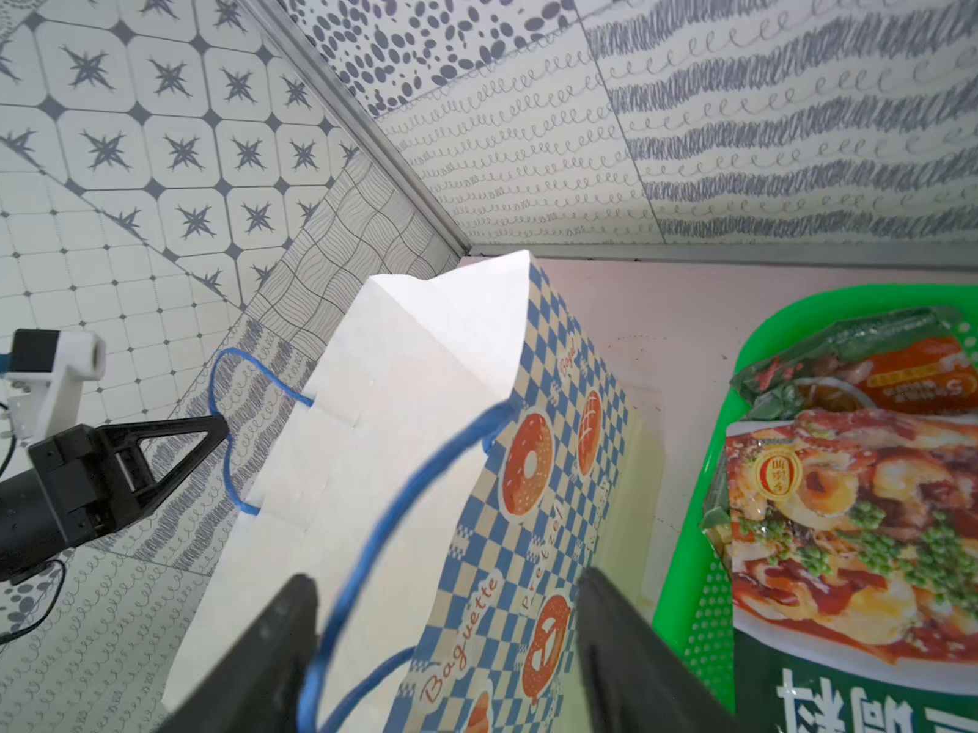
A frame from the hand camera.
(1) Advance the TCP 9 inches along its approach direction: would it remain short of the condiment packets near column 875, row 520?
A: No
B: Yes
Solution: A: No
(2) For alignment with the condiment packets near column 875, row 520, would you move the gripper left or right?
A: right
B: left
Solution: A: right
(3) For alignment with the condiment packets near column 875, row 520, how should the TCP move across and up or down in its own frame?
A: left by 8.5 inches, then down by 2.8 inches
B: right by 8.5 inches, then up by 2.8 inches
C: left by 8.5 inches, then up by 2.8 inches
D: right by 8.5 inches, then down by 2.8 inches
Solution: D: right by 8.5 inches, then down by 2.8 inches
